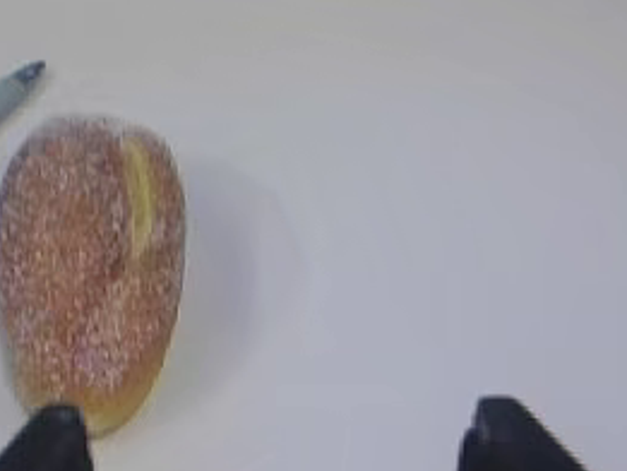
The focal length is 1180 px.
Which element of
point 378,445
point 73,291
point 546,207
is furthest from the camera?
point 546,207

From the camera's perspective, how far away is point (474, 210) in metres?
0.449

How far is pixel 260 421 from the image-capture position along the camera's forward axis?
15.29 inches

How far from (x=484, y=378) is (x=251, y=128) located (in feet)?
0.456

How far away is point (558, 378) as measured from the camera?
405mm

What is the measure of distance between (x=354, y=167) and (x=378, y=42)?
73mm

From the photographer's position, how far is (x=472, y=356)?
409 millimetres

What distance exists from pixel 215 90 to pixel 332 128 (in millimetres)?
52

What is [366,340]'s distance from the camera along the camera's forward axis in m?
0.410

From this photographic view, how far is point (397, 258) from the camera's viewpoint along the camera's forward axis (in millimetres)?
433

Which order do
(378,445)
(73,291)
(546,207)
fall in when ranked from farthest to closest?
(546,207) > (378,445) > (73,291)

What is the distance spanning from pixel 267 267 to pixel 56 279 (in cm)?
9.7

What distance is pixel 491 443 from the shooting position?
10.8cm

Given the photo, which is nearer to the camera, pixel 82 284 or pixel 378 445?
pixel 82 284

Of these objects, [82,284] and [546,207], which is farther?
[546,207]

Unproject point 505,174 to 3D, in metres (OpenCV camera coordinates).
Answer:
(0.075, -0.024, 0.460)

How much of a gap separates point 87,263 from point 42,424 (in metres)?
0.245

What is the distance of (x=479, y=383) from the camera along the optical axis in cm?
40.2

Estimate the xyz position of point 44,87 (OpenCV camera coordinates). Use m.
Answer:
(-0.110, -0.060, 0.476)

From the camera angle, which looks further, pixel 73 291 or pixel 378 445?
pixel 378 445

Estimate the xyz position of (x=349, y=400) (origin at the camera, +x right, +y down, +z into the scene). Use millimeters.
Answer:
(12, 55, 395)

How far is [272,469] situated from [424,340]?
72 millimetres

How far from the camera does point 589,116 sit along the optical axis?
482 mm
